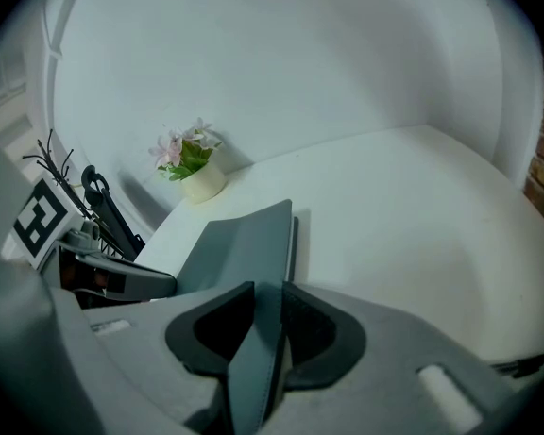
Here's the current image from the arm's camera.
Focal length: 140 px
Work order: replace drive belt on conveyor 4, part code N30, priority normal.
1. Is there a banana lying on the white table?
No, there isn't.
2. Between the grey notebook @ column 240, row 243 and the flower pot @ column 199, row 178, what's the distance? Report lengths in cm. Return JSON.
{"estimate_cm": 25.7}
3. I want the one farther from the camera, the flower pot @ column 199, row 178 or the point at column 249, row 262. Return JSON.
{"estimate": "flower pot @ column 199, row 178"}
4. Please compare the point at column 180, row 157 and the grey notebook @ column 240, row 243 and say which is nearer to the camera. Return JSON.
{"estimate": "grey notebook @ column 240, row 243"}
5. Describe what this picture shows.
A gripper is at a grey, notebook-like object on a white table, with a small pot of pink flowers and some black items behind it.
6. Estimate the distance from the camera to the white desk @ column 399, row 215. Report lengths in cm. Return JSON.
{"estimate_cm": 12.5}
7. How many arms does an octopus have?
Eight arms.
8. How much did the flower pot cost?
Can't tell from the photo.
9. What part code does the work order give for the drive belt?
The part code is N30.
